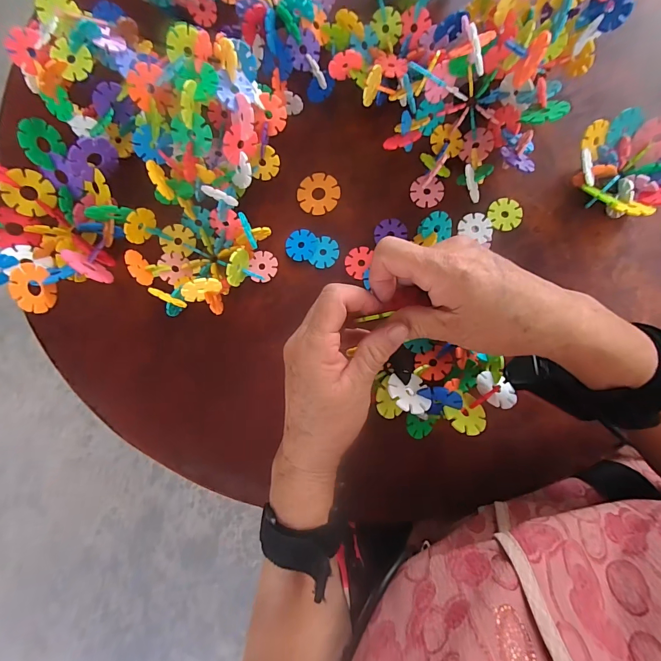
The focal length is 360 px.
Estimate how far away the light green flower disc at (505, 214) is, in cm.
33.9
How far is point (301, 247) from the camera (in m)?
0.358
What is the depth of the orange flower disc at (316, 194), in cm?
36.6
